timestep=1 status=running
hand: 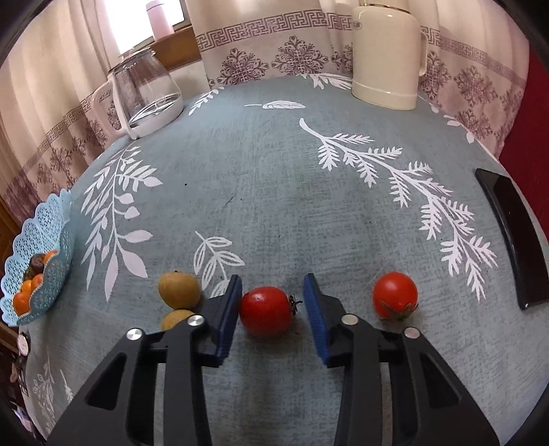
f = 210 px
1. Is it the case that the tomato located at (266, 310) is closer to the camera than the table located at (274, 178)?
Yes
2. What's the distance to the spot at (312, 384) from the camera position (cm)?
About 8.9 centimetres
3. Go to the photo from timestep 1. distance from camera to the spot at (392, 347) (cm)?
About 6.2 centimetres
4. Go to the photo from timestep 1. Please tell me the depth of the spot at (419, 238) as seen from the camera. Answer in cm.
About 13.0 centimetres
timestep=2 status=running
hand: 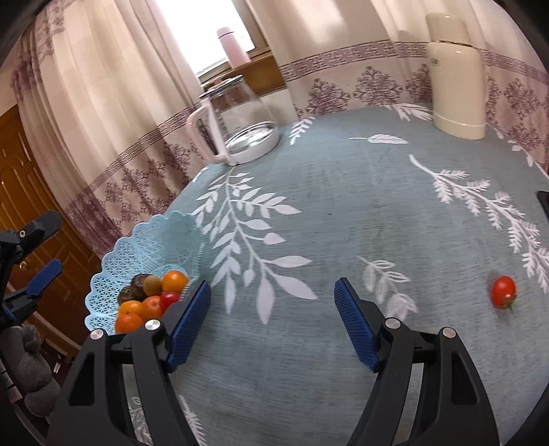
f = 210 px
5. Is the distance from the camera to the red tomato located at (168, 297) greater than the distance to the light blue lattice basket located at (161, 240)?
No
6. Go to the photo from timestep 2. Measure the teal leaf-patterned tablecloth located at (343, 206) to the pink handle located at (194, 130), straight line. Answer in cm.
About 33.3 centimetres
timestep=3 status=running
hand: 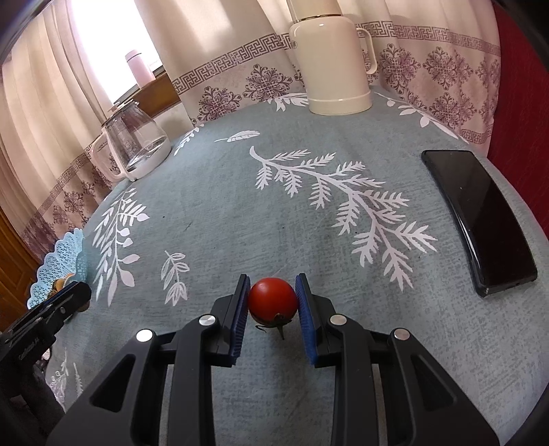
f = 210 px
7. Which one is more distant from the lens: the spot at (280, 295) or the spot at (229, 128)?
The spot at (229, 128)
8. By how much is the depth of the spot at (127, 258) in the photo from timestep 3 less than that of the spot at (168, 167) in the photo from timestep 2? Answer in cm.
51.1 centimetres
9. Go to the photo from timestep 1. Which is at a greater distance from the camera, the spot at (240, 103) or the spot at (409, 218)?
The spot at (240, 103)
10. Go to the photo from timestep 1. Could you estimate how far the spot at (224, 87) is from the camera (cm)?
About 44.1 centimetres
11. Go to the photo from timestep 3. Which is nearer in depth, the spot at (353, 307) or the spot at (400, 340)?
The spot at (400, 340)
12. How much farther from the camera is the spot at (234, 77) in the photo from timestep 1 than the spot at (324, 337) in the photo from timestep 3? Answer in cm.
39.0 centimetres
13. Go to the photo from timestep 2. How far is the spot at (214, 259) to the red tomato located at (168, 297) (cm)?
About 8.9 centimetres
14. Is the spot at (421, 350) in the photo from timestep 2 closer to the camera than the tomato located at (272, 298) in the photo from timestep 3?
Yes
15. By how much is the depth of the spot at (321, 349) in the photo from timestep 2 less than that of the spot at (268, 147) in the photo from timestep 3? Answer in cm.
14.7 centimetres
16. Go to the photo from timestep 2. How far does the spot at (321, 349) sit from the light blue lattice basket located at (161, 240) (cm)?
About 28.0 centimetres
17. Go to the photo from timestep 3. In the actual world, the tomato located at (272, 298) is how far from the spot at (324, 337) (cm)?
About 3.8 centimetres
